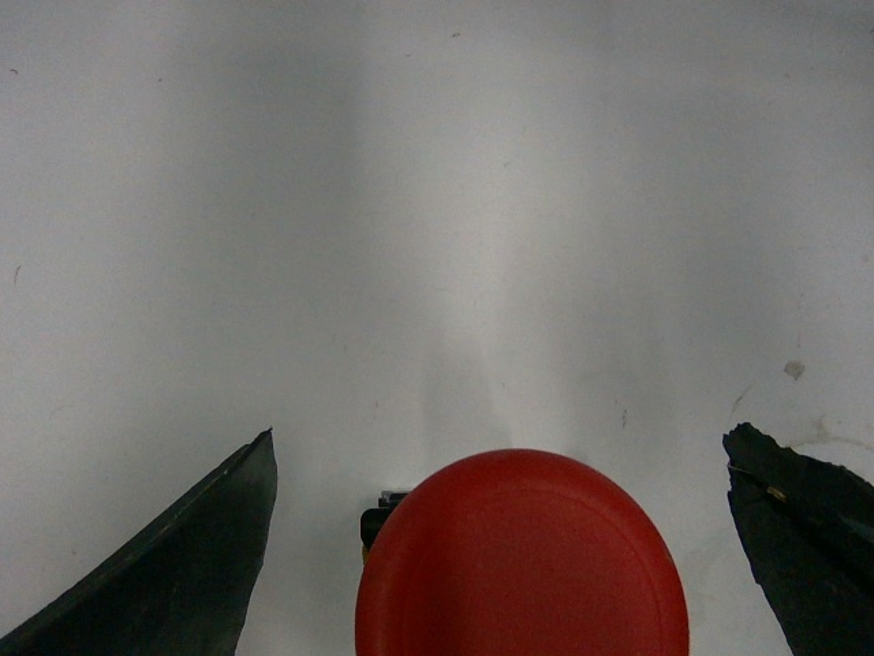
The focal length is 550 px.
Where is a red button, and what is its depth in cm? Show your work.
Location: (516, 554)
Edges: (370, 552), (668, 552)
Apparent size = 668 − 370 = 298 px
Physical size ≈ 3.8 cm
Depth = focal length × physical size ÷ apparent size = 550 × 3.8 ÷ 298 = 7.0 cm
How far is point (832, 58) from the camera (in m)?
0.184
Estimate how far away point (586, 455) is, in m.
0.139
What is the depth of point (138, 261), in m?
0.144
